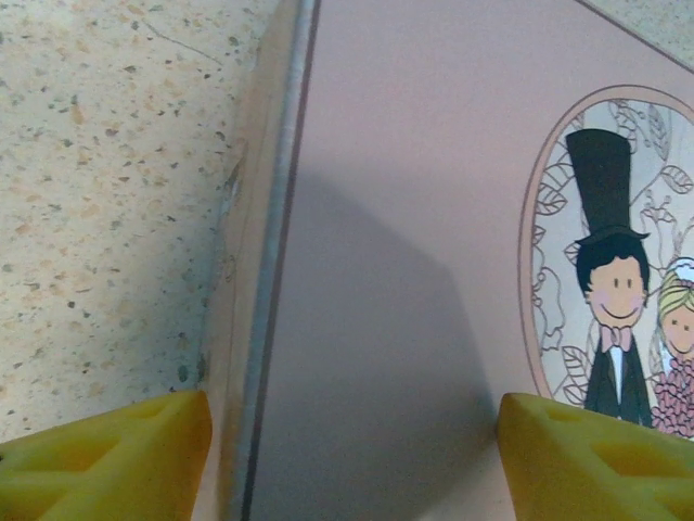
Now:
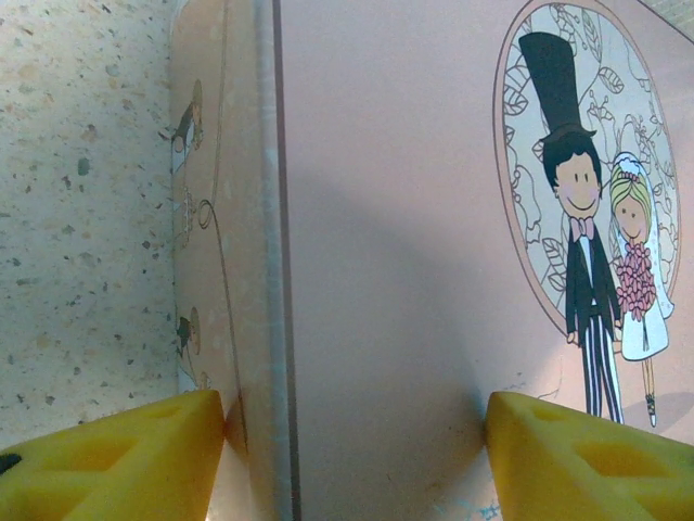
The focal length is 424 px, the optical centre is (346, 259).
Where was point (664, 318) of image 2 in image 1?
out of view
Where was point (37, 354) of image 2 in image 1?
out of view
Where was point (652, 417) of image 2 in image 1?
out of view
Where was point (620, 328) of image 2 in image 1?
out of view
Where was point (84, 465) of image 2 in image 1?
on the gripper
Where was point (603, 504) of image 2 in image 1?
on the gripper
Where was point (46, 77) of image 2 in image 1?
[137, 305]
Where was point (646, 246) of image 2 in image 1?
out of view
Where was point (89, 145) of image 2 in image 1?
[183, 353]
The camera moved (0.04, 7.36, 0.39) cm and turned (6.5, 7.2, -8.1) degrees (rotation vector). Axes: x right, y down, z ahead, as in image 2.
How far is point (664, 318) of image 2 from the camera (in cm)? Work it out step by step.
Same point in image 1: out of view, so can't triangulate
Estimated depth ≈ 14.9 cm
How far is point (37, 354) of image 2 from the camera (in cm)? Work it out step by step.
Same point in image 1: out of view, so can't triangulate
Estimated depth ≈ 11.7 cm
